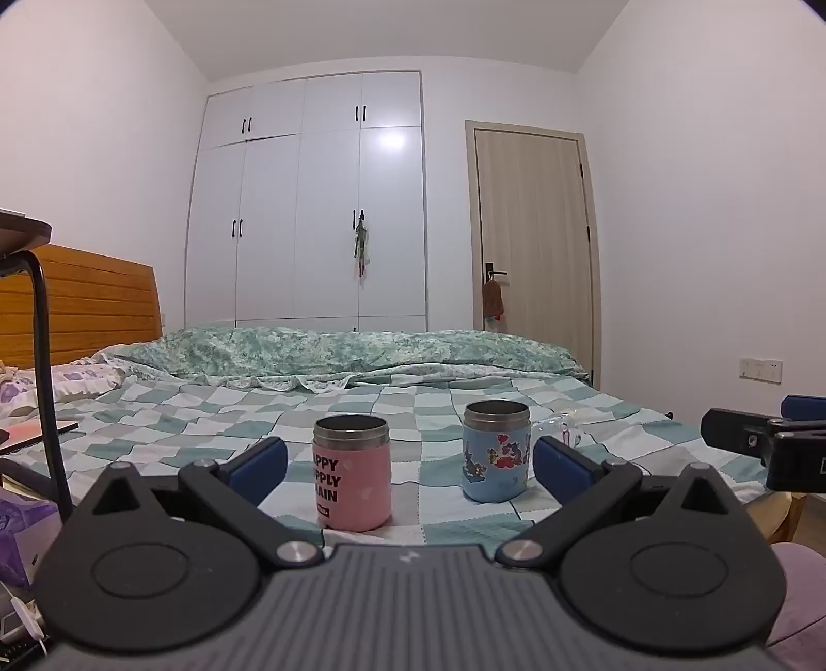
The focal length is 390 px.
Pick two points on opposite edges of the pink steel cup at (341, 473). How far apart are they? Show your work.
True size: about 7.7 cm
Opposite edges: (314, 475), (391, 471)
Size in pixels = sqrt((391 - 314)^2 + (475 - 471)^2) = 77 px
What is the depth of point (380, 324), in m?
2.44
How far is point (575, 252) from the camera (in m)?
2.43
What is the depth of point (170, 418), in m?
0.74
